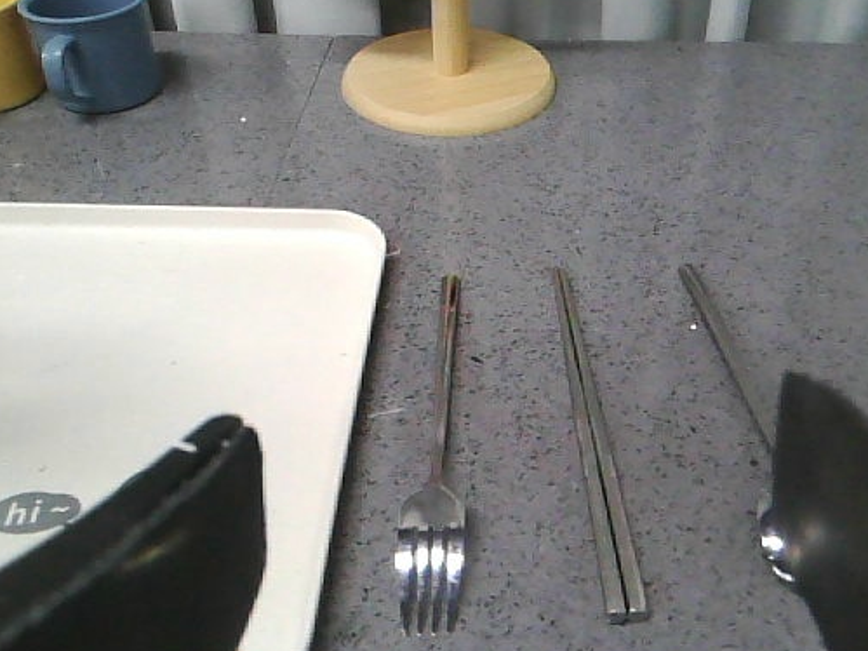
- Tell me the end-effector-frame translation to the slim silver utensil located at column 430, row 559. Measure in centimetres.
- 3.1cm to the left, then 14.1cm down, then 14.5cm forward
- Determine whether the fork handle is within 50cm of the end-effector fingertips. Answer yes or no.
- yes
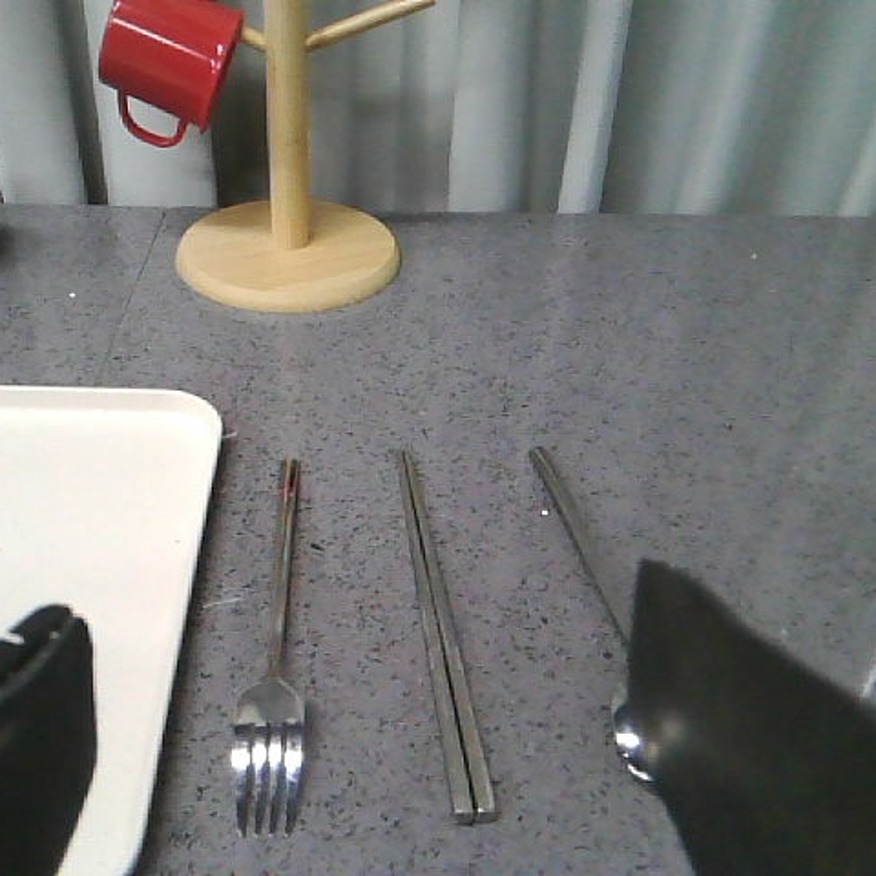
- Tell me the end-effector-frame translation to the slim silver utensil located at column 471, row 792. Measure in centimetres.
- 3.6cm to the right, then 14.8cm down, then 13.7cm forward
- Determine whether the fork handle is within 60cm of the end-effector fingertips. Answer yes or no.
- yes
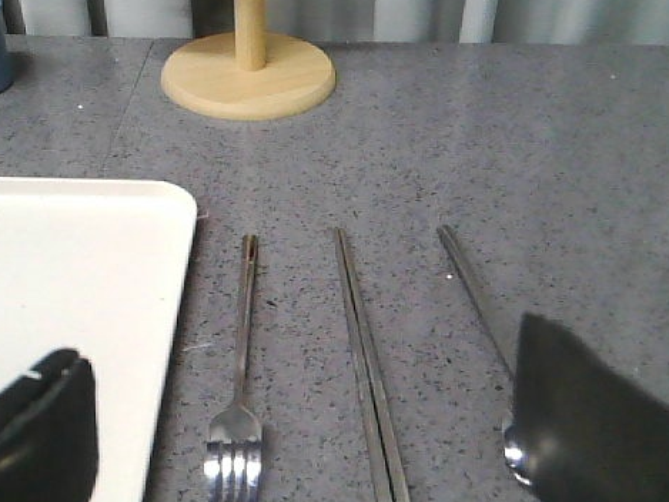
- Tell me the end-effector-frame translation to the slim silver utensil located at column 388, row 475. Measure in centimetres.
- 3.6cm to the right, then 14.7cm down, then 14.7cm forward
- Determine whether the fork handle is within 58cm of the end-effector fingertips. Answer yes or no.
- yes
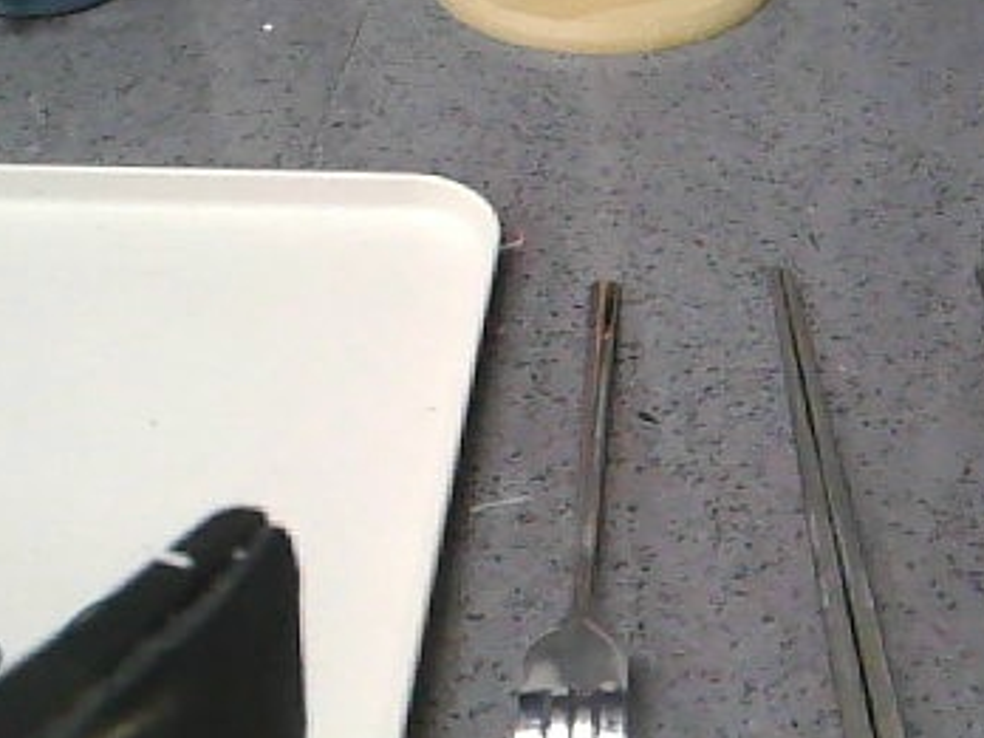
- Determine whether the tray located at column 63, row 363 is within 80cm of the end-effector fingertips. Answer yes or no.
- yes
